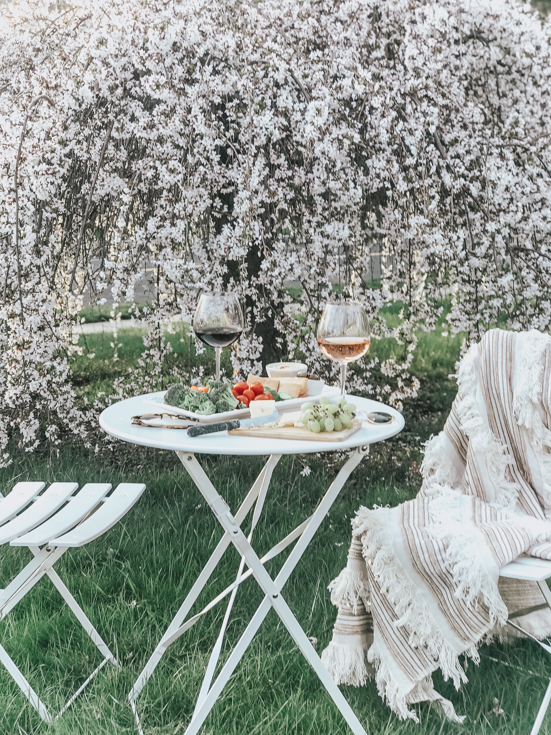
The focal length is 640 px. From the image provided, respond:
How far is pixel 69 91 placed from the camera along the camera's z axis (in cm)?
313

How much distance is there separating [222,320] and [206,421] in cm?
37

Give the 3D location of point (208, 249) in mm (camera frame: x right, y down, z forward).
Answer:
(-362, -635, 3453)

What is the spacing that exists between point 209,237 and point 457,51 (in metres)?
1.70

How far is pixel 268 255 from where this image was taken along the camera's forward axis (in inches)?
126

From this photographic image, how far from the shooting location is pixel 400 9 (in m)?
3.47

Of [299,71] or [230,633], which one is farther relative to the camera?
[299,71]

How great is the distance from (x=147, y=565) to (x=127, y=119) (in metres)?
2.15

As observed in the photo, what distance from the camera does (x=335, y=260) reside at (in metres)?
3.42

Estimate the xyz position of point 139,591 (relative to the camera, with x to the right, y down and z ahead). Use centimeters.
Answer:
(-56, 93, 265)

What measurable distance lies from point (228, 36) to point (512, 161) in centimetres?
147

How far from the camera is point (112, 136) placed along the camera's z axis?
3332 mm

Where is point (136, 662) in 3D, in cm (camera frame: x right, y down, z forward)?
(-48, 101, 220)

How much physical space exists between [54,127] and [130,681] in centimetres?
260

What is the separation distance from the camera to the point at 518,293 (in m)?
3.58

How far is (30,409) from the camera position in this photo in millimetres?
3998

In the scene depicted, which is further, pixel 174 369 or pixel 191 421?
pixel 174 369

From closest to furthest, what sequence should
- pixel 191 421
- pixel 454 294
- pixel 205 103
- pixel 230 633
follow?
pixel 191 421 < pixel 230 633 < pixel 205 103 < pixel 454 294

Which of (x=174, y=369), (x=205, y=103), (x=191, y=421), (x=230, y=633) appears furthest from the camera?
(x=174, y=369)

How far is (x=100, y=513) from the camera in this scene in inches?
77.4

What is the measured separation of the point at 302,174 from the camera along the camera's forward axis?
310cm

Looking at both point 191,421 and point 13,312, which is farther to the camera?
point 13,312

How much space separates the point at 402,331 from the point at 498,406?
1692mm
